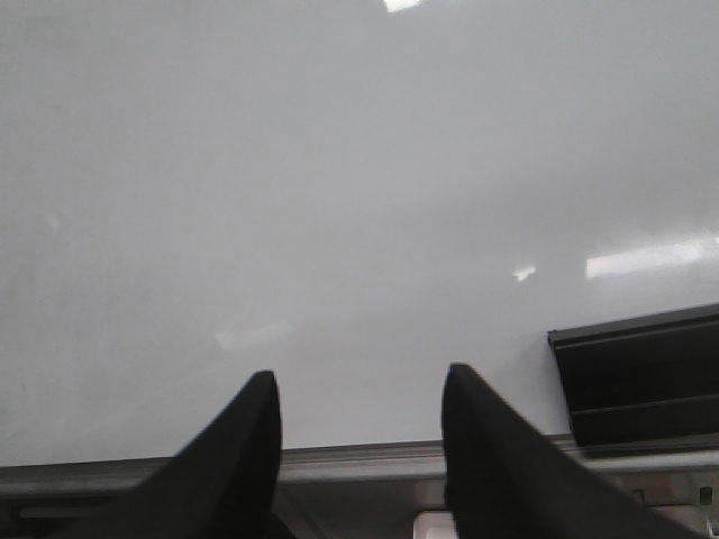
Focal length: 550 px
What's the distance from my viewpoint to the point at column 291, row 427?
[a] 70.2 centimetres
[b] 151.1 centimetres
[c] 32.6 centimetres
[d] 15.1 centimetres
c

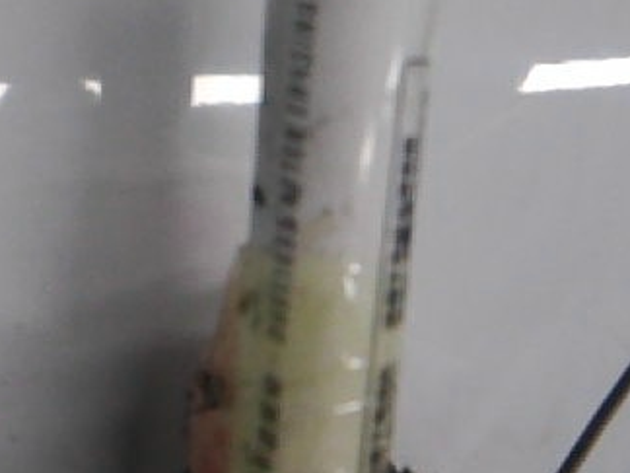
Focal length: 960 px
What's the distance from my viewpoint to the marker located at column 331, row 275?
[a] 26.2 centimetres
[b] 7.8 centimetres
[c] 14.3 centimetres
b

